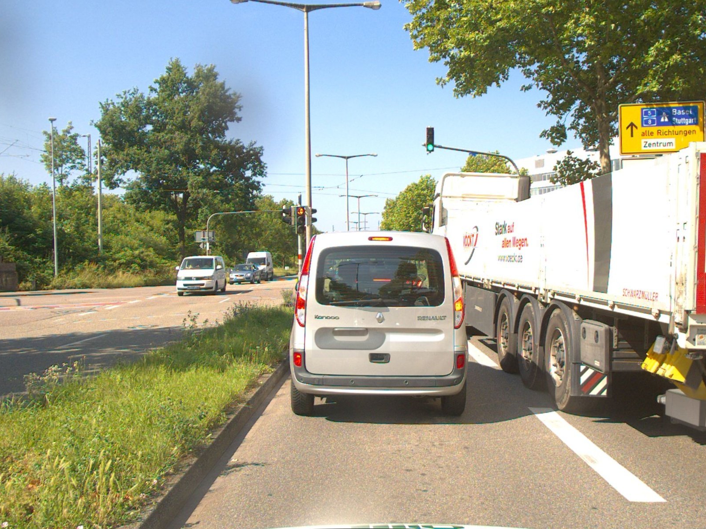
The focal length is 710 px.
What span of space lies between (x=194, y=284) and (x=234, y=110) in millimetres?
45128

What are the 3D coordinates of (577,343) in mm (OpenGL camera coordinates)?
(2222, -745, -6989)

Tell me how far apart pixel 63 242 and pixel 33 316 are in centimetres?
2470

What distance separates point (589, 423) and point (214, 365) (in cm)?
426

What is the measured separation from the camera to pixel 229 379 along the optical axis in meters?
7.32

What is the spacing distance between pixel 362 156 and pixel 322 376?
55.6m

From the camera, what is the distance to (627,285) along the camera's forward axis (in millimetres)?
5524

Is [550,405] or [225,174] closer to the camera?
[550,405]

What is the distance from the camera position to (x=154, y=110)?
71.8 metres

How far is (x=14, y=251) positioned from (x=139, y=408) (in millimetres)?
44422

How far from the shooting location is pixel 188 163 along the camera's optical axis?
7397 cm

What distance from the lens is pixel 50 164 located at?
56793 mm

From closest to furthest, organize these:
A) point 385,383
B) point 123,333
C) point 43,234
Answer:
1. point 385,383
2. point 123,333
3. point 43,234

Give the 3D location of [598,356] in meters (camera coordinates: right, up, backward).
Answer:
(2.18, -0.78, -6.29)

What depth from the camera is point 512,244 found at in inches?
377

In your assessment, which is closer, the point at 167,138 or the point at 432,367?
the point at 432,367

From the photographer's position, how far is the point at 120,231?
62.1m

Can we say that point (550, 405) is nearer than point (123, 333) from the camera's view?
Yes

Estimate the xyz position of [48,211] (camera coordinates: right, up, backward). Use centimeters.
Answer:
(-2123, 352, -5023)

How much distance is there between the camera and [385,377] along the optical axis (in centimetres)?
667

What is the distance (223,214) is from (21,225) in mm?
24397

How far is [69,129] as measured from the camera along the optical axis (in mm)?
56922

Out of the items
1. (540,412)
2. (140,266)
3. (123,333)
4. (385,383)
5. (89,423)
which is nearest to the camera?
(89,423)
